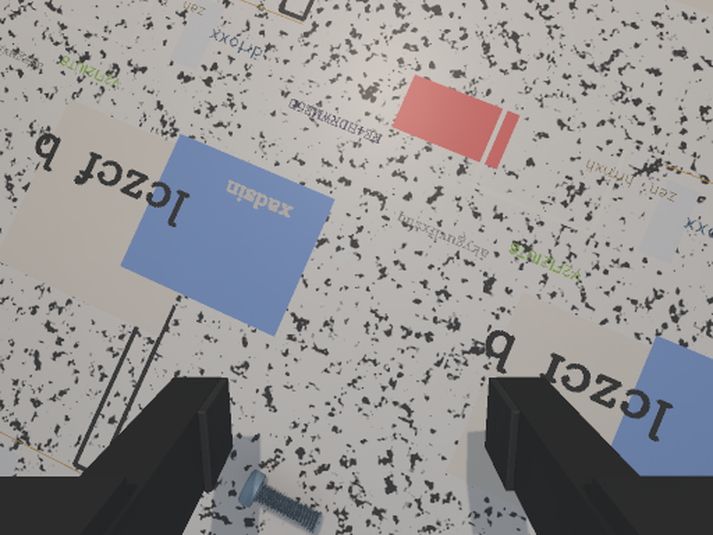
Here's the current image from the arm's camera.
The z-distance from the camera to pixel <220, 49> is 18.0 centimeters.
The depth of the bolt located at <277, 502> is 15.8 centimeters.
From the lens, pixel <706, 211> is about 16.3 centimeters away.
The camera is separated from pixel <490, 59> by 17.2 centimeters.
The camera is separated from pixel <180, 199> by 17.7 centimeters.
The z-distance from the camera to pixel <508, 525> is 16.1 centimeters.
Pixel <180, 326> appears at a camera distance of 17.4 centimeters.
